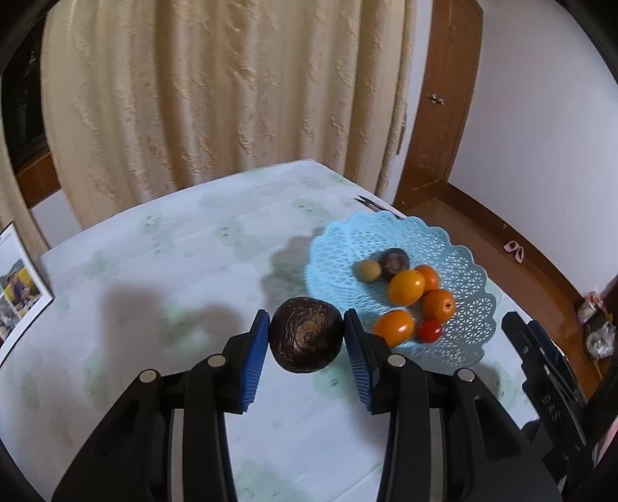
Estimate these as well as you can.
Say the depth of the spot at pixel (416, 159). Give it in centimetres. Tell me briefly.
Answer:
The spot at pixel (416, 159) sits 144.7 cm from the camera.
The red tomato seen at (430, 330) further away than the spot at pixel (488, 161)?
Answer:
no
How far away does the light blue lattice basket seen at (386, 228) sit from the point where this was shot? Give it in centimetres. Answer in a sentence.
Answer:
The z-distance from the camera to the light blue lattice basket seen at (386, 228) is 30.1 cm.
